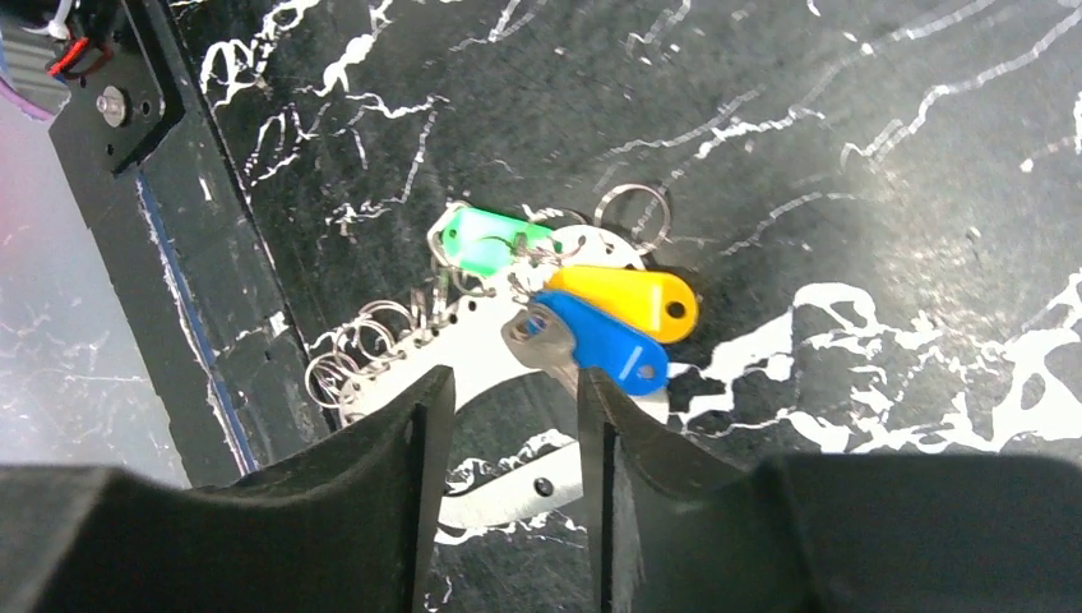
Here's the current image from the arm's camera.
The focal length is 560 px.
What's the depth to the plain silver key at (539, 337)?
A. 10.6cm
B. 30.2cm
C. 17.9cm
C
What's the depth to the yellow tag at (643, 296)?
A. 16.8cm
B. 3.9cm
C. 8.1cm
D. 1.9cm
A
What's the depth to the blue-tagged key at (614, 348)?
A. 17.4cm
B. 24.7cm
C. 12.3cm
A
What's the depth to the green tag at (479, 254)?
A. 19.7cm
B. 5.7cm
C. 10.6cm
A
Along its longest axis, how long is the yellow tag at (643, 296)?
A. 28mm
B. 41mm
B
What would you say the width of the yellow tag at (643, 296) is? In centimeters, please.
1.6cm
